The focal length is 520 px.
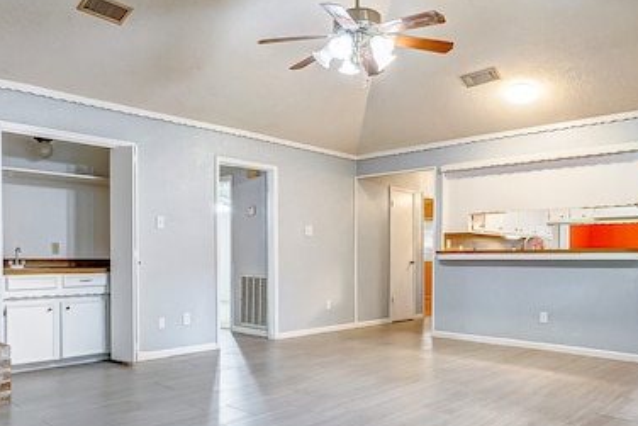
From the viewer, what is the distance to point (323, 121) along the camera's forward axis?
6.31 metres

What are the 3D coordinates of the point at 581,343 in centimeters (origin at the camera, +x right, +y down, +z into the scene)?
(265, 135, 541)

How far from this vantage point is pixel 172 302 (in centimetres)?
515

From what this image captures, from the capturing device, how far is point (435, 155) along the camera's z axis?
6813 millimetres

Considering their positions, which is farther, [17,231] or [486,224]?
[486,224]

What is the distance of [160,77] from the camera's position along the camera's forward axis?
4744 millimetres

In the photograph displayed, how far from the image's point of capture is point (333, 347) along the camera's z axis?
18.6 ft

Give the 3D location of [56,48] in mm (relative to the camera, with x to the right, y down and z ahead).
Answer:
(-2045, -1264, 4097)

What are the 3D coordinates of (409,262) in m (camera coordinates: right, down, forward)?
(1.41, 0.81, 8.37)

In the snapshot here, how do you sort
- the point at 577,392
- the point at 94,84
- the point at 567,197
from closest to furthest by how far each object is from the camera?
the point at 577,392 → the point at 94,84 → the point at 567,197

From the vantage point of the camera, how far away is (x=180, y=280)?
5253mm

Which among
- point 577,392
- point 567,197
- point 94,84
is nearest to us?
point 577,392

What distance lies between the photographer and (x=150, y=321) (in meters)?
4.94

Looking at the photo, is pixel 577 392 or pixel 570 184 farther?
pixel 570 184

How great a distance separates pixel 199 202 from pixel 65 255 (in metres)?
1.45

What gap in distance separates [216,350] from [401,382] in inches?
87.2

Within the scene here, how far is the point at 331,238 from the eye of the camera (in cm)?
711

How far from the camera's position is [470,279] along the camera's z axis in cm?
630

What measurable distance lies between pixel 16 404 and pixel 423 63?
4.53 m

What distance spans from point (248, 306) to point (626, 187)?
4.47 m

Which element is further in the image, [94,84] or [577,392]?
[94,84]

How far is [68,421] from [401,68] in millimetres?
4318

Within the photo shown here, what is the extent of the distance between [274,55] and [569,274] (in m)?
3.69
